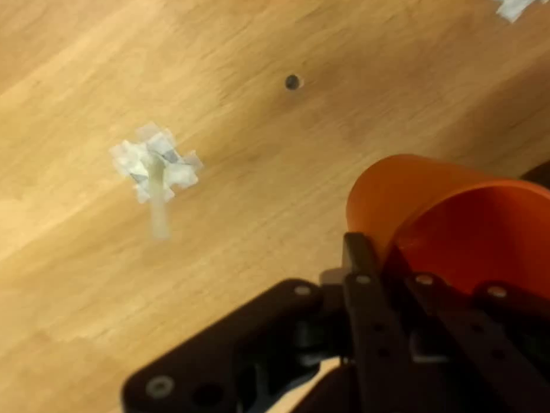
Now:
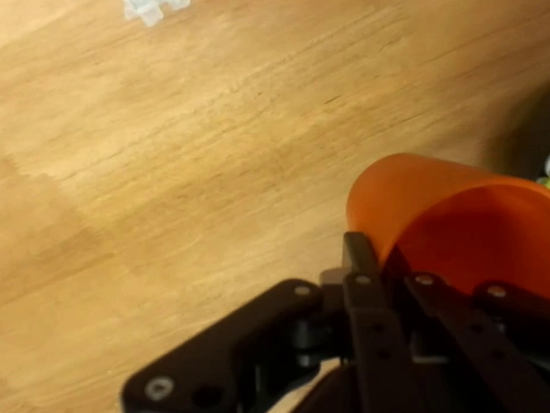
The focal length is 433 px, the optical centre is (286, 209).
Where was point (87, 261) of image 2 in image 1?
hidden
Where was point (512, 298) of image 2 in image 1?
on the gripper
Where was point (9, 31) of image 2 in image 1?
[27, 232]
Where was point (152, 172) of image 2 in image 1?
[177, 314]
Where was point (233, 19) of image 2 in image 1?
[237, 184]
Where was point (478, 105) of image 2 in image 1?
hidden
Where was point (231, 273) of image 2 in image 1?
hidden
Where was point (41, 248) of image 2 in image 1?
[80, 394]
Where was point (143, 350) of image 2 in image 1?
out of view
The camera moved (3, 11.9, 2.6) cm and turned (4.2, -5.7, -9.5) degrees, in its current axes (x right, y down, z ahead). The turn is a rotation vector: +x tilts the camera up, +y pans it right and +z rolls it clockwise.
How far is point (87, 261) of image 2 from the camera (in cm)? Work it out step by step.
In image 1: hidden, so can't triangulate
Depth ≈ 33.5 cm
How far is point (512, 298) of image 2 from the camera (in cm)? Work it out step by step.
In image 1: it moves with the camera, so can't triangulate
Depth ≈ 11.6 cm
